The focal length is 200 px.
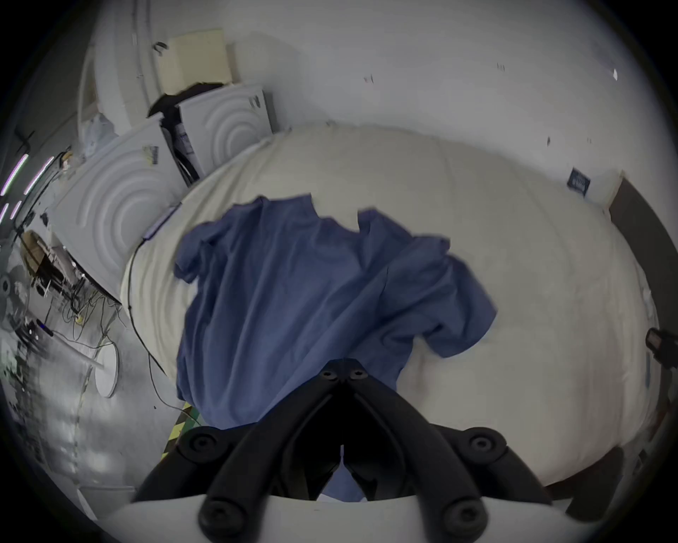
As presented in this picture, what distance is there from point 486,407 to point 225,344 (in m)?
0.325

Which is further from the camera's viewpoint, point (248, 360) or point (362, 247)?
point (362, 247)

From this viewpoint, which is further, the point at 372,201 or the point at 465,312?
the point at 372,201

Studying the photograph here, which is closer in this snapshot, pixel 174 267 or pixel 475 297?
pixel 475 297

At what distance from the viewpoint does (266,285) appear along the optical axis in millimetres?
259

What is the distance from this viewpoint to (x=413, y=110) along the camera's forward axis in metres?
0.744

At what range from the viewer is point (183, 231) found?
367 millimetres

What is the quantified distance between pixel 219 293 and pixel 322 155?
456mm

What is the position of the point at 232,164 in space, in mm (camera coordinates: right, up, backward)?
(-361, 364, -556)

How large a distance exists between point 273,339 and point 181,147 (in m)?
0.942

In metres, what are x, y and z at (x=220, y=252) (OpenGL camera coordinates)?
(-0.199, 0.033, -0.300)

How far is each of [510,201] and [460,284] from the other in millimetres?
347

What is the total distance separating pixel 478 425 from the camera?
144mm

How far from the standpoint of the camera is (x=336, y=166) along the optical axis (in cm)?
45.8

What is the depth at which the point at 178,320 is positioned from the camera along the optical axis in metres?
0.254

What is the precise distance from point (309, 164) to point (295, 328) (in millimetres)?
434

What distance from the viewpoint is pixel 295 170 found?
1.519 ft

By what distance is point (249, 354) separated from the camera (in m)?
0.212

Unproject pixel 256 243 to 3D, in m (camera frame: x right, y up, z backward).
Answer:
(-0.137, 0.049, -0.314)

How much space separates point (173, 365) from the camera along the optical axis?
227 mm

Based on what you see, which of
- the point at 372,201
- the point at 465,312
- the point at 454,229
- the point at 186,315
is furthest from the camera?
the point at 372,201

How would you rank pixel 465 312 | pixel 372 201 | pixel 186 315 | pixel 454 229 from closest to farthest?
1. pixel 465 312
2. pixel 186 315
3. pixel 454 229
4. pixel 372 201

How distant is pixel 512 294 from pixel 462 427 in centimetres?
19.8
